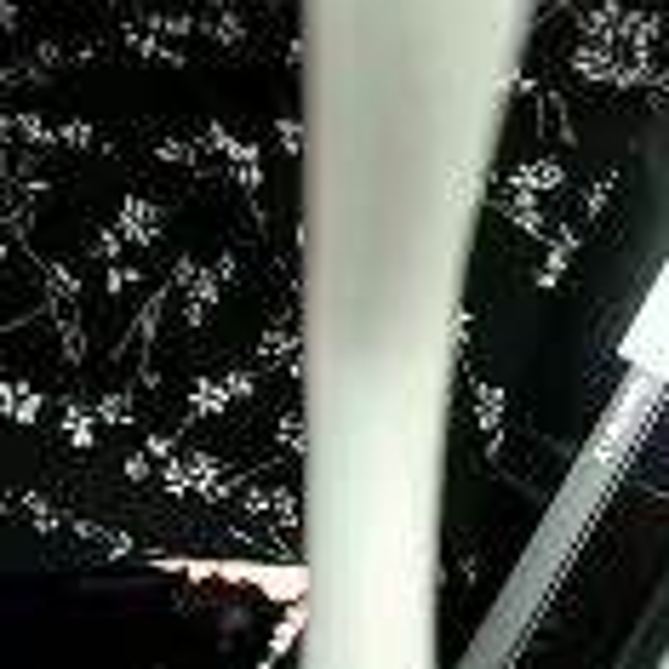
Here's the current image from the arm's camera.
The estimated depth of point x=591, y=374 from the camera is 32.9 centimeters.
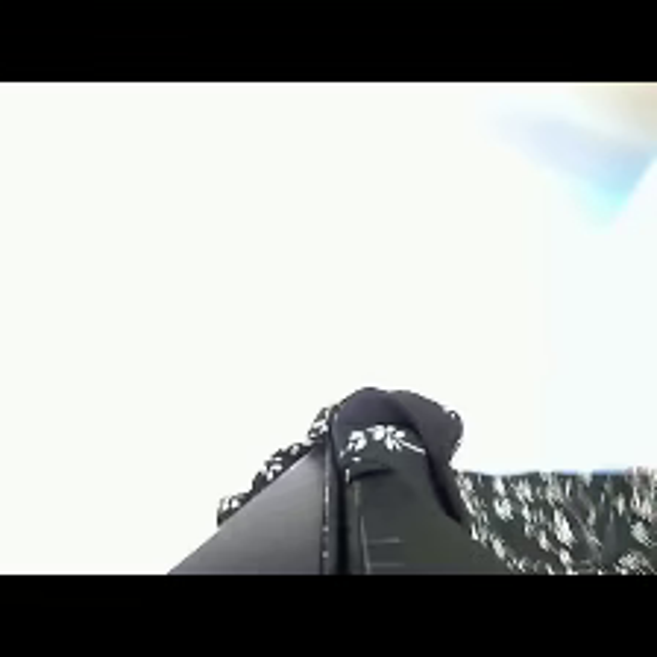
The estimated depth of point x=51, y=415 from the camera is 39.6 centimeters.
